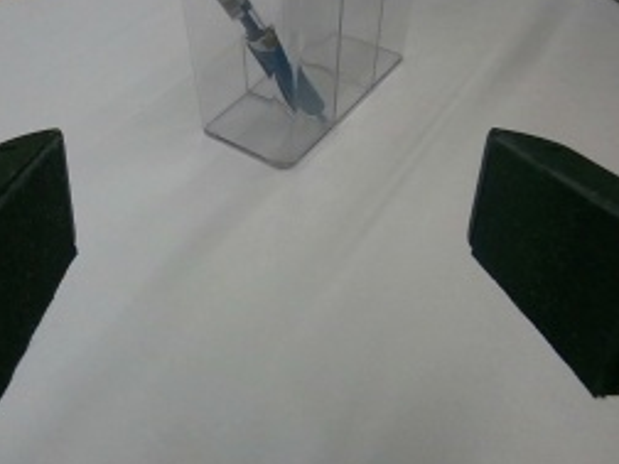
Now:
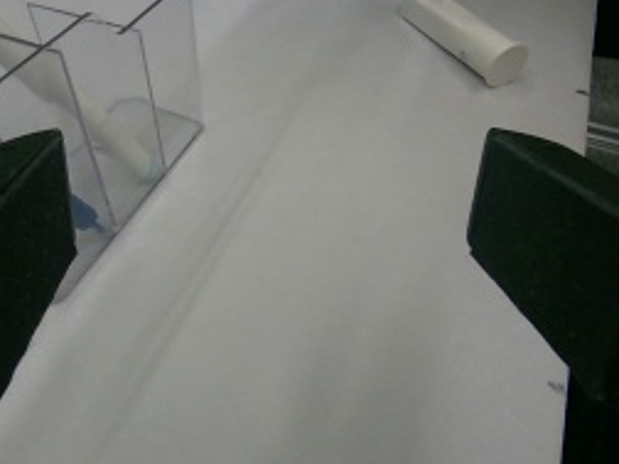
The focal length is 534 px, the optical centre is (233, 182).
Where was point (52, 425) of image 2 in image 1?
[294, 249]
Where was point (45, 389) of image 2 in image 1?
[285, 225]
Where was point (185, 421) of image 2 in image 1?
[406, 259]
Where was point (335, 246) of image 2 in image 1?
hidden
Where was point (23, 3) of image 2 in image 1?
out of view
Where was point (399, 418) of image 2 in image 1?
hidden
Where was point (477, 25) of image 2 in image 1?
out of view
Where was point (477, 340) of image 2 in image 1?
out of view
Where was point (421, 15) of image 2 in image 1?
out of view
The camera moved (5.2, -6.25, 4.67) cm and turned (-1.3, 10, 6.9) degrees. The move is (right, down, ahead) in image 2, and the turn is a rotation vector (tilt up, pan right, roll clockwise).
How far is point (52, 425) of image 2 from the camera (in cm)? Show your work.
Same point in image 1: (294, 249)
Lens distortion: small
Without the rotation = (294, 249) rotated by (1.3, -10, -6.9) degrees = (207, 234)
Disparity in y = 234 − 425 = -191 px
Pixels from centre = 234 − 182 = 52 px
Depth = (focal length × move down − pixels from centre × move ahead) / disparity = (534 × (-6.25) − 52 × 4.67) / (-191) = (-3337.5 − 242.84) / (-191) = -3580.34 / (-191) = 18.7 cm
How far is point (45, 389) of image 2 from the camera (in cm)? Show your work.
Same point in image 1: (285, 225)
Lens distortion: small
Without the rotation = (285, 225) rotated by (1.3, -10, -6.9) degrees = (196, 212)
Disparity in y = 212 − 389 = -177 px
Pixels from centre = 212 − 182 = 30 px
Depth = (focal length × move down − pixels from centre × move ahead) / disparity = (534 × (-6.25) − 30 × 4.67) / (-177) = (-3337.5 − 140.1) / (-177) = -3477.6 / (-177) = 19.6 cm
